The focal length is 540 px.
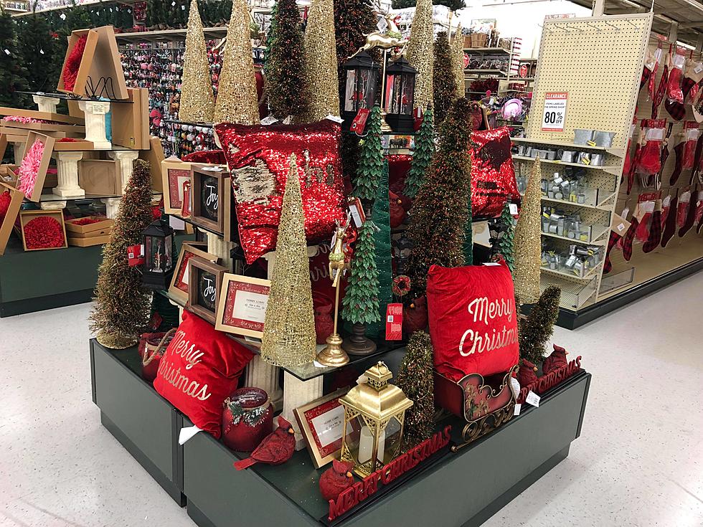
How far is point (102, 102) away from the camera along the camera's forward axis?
4336 mm

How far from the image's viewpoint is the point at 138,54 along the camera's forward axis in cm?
737

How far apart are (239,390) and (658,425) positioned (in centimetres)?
253

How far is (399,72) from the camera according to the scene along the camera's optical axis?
7.20ft

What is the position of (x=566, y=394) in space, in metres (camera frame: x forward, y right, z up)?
(2.54, 1.01, -0.61)

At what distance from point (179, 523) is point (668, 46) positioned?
615 cm

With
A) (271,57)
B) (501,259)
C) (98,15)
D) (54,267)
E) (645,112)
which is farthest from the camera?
(98,15)

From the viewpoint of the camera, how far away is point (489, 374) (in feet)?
6.79

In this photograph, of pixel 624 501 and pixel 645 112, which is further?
pixel 645 112

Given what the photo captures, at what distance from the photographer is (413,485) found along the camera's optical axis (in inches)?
70.7

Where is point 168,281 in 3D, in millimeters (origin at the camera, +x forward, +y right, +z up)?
(2488, -836, -82)

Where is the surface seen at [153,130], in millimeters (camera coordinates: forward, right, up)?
(7578, -2768, 1862)

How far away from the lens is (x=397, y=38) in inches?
83.7

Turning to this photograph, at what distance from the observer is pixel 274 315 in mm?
1682

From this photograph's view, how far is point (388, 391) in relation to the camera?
1743 mm

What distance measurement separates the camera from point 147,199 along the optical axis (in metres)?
2.53

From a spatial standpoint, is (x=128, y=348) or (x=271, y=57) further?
(x=128, y=348)

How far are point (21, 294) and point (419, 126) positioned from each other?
11.2ft

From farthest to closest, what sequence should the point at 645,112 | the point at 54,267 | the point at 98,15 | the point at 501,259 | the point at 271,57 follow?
the point at 98,15 → the point at 645,112 → the point at 54,267 → the point at 501,259 → the point at 271,57

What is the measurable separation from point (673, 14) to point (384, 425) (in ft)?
19.0

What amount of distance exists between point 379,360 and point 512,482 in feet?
2.80

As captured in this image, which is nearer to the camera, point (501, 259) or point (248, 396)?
point (248, 396)

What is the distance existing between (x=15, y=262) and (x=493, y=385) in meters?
3.65
